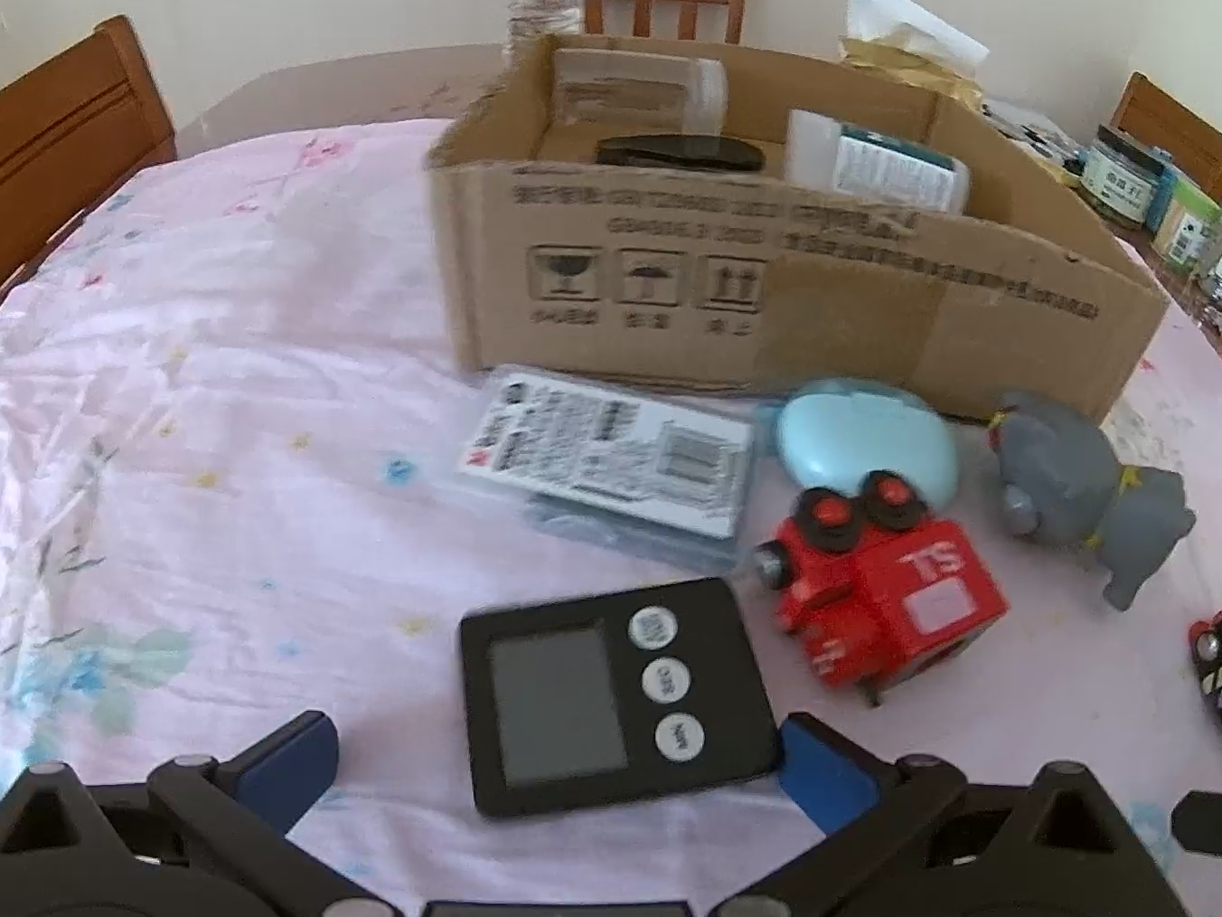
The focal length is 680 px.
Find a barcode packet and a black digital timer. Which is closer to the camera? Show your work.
Barcode packet: at (610, 463), depth ≈ 18.3 cm
Black digital timer: at (615, 691), depth ≈ 14.8 cm
Comparison: 14.8 < 18.3
Answer: black digital timer
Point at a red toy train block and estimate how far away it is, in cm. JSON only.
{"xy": [878, 592], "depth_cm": 13.9}
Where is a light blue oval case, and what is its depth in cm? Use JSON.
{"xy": [865, 445], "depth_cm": 17.4}
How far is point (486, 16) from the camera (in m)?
0.937
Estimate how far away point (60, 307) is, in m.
0.262
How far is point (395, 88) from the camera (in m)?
0.443
